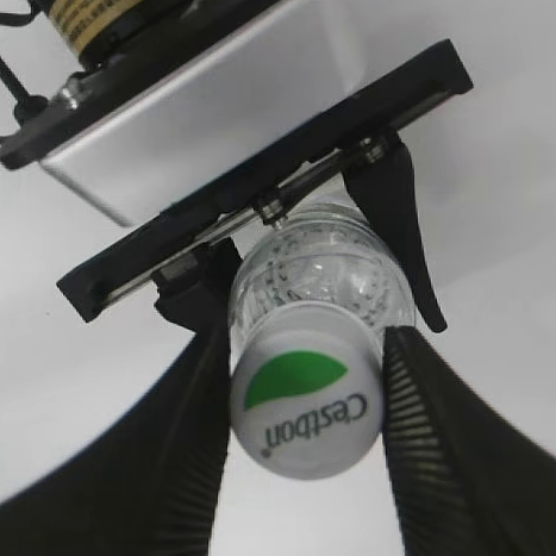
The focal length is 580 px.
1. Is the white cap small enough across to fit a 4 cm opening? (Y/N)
Y
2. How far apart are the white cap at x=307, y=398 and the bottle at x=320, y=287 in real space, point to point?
approximately 6.0 cm
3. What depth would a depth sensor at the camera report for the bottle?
approximately 16.3 cm
